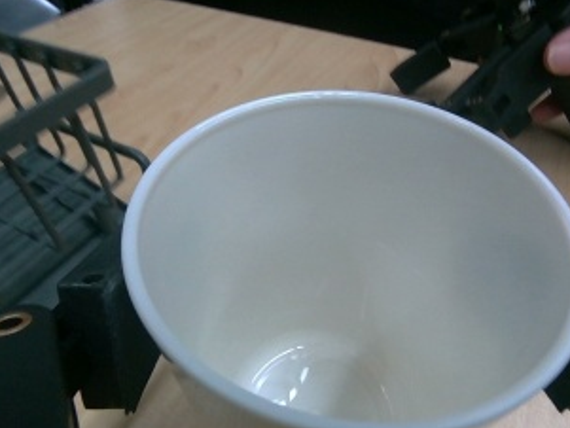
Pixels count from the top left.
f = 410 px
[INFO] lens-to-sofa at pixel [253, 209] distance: no sofa in view
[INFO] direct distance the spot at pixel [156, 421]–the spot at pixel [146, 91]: 261 mm
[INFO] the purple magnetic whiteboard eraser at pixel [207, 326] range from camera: purple magnetic whiteboard eraser not visible
